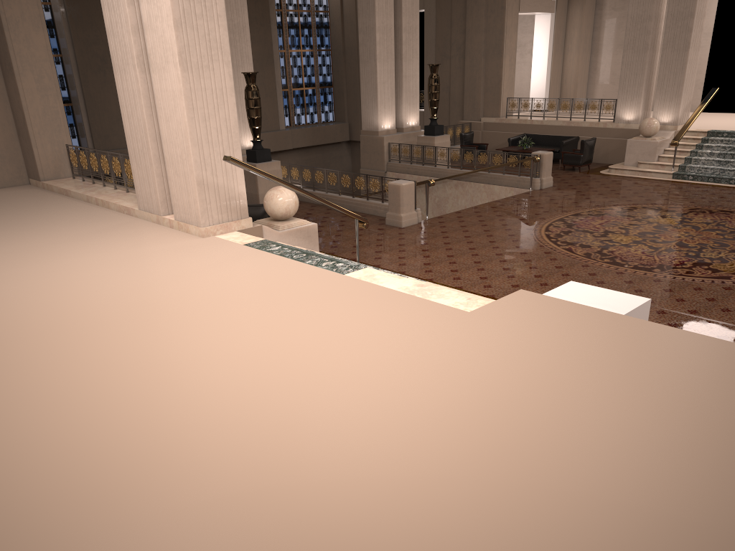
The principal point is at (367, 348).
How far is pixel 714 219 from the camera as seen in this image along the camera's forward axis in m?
11.9

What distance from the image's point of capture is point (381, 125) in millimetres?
18062

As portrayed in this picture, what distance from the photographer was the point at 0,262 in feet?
23.6

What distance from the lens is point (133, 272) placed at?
6.65 metres

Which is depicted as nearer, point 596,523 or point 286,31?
point 596,523

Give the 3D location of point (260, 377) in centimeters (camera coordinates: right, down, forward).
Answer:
(-73, 20, 430)

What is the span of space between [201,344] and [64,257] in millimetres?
3409

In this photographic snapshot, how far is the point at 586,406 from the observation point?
3799mm

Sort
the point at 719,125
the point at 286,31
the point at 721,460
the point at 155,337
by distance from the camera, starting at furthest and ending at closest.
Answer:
the point at 286,31, the point at 719,125, the point at 155,337, the point at 721,460

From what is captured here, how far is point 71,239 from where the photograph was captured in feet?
26.5

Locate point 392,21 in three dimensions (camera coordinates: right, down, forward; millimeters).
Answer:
(697, -8929, 17303)

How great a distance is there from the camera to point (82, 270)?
6.79m

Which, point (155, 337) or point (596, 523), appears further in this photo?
point (155, 337)

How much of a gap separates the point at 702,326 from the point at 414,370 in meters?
4.62

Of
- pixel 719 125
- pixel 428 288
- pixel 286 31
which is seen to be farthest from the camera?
pixel 286 31

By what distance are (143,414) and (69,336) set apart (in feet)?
5.36

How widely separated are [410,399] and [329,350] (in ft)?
3.16

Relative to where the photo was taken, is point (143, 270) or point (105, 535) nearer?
point (105, 535)

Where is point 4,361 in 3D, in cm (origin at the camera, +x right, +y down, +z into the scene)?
(-269, 10, 469)

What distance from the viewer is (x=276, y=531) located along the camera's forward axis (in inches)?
113

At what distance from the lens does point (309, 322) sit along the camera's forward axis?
519 cm

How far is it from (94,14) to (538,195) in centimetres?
1379

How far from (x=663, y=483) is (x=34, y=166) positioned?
12.2m
